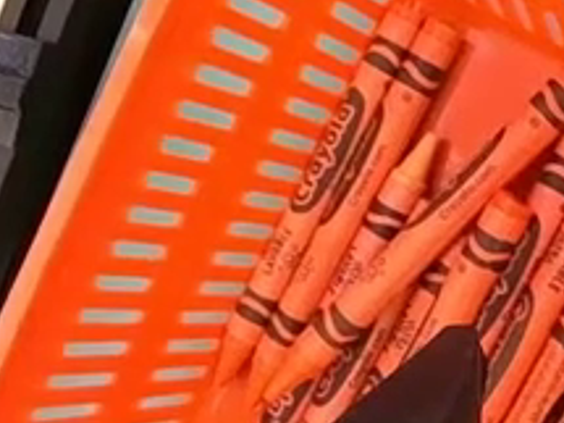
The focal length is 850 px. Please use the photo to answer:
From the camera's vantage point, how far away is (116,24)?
0.209m

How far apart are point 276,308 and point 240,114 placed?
42mm

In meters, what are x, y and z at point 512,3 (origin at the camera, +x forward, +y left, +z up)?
(0.142, -0.039, 0.036)

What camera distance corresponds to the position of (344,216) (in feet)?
0.552

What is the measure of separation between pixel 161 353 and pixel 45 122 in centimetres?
6.0

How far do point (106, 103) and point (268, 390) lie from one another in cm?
6.7

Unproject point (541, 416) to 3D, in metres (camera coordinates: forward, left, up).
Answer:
(0.145, -0.046, -0.037)

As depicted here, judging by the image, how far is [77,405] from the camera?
0.553ft

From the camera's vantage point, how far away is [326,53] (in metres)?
0.167

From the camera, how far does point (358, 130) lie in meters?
0.167

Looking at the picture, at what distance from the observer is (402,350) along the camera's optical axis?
0.160 m

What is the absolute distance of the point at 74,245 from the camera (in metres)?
0.152

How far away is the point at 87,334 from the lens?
0.163m

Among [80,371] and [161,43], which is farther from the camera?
[80,371]

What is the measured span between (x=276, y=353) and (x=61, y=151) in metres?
0.070

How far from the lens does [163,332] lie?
0.175m

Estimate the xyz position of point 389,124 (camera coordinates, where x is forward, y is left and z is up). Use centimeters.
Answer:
(16.4, -2.1, 1.7)

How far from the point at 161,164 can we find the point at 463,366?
0.260 feet

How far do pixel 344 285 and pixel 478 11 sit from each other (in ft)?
0.191
